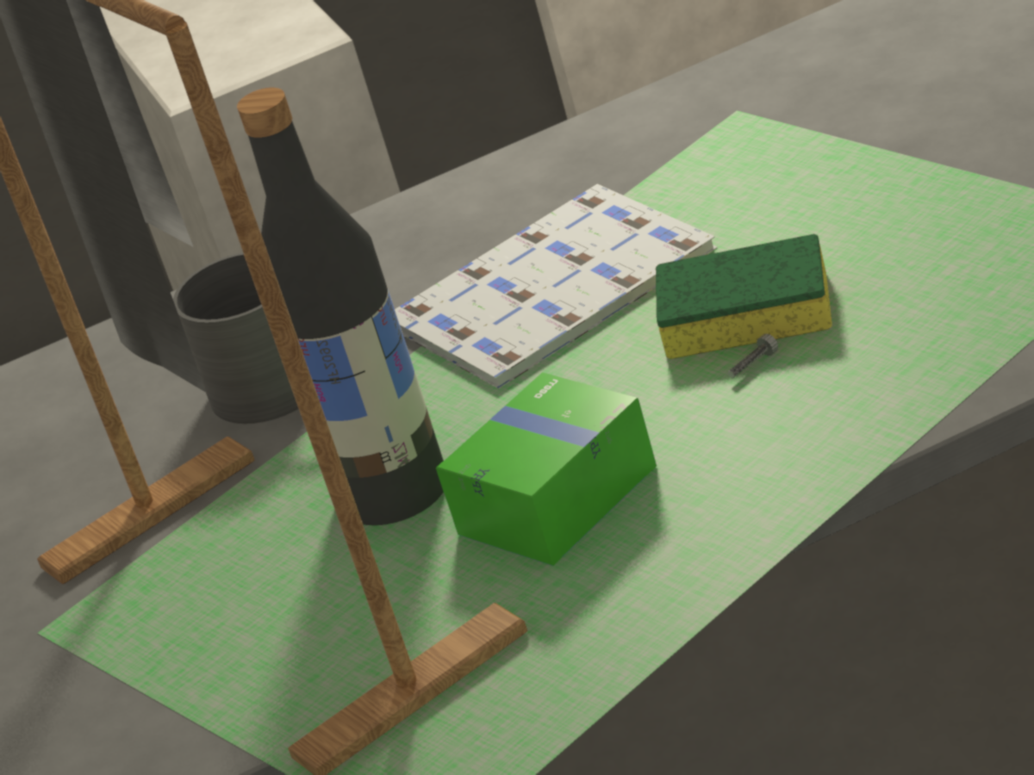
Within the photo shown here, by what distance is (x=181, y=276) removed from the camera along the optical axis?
138.23 inches

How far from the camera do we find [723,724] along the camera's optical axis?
9.909ft

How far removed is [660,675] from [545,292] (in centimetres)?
117.0

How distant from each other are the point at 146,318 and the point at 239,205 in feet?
0.665

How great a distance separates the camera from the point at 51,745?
68.77 inches

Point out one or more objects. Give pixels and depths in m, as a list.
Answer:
- book [548, 284]: 2.023 m
- sponge [742, 296]: 1.906 m

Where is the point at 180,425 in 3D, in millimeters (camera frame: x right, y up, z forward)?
(-239, -27, 2010)

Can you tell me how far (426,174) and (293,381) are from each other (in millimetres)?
2624

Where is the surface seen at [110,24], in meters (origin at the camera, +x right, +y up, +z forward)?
(-0.460, 0.411, 3.209)

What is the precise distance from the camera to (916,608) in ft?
10.164

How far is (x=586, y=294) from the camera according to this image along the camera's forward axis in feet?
6.559

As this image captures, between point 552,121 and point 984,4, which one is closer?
point 984,4

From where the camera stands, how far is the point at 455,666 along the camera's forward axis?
5.555 feet

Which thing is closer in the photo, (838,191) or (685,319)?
(685,319)

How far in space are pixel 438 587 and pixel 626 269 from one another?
33.9 cm

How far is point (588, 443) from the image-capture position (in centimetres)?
176.9

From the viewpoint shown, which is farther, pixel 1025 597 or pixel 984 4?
pixel 1025 597

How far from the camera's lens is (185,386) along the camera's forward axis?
2.052m
